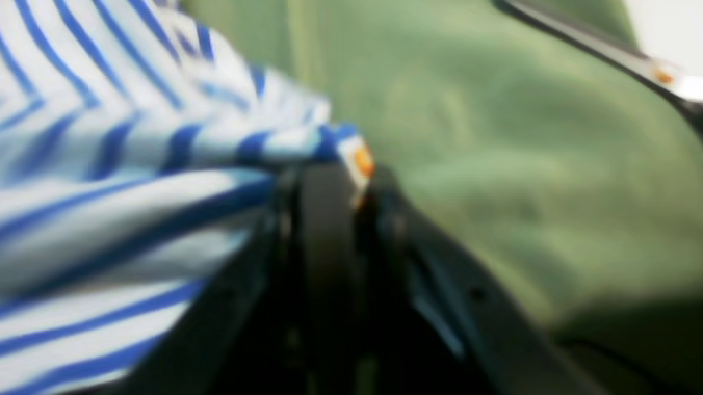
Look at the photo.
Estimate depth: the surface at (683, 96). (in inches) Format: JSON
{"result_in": 10.1}
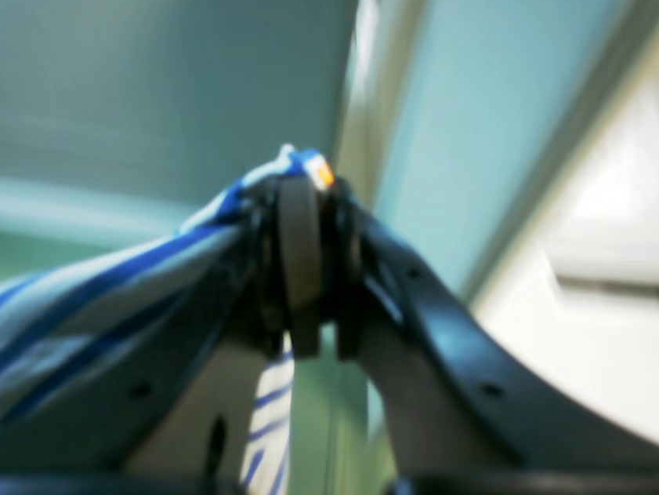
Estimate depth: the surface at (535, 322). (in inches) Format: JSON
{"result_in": 22.8}
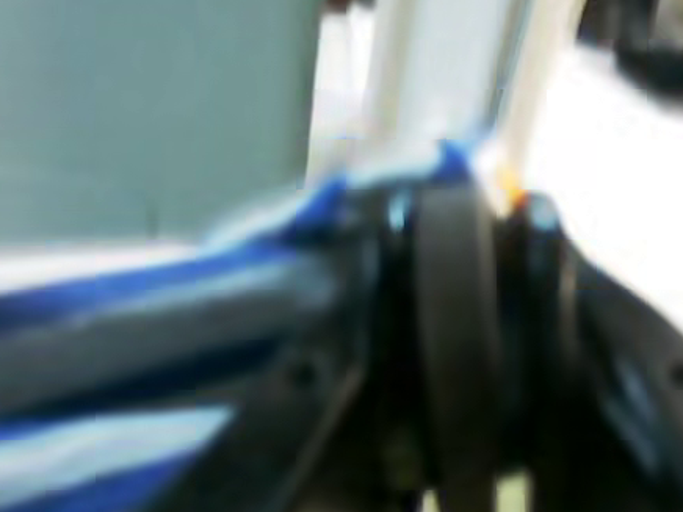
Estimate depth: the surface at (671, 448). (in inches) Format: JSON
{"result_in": 2.7}
